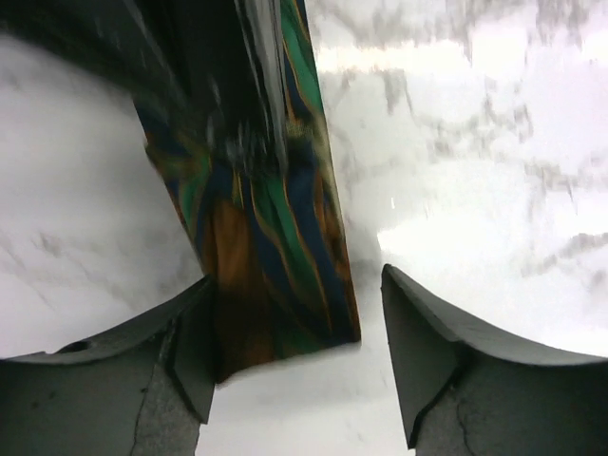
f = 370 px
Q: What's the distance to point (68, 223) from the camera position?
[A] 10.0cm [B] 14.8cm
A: B
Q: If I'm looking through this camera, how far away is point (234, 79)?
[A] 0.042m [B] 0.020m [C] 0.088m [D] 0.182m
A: C
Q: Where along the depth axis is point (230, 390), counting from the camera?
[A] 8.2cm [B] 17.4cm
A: B
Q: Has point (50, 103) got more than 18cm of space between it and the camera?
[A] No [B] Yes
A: A
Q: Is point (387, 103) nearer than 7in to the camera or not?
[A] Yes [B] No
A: A
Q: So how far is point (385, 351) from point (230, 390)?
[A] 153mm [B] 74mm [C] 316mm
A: B
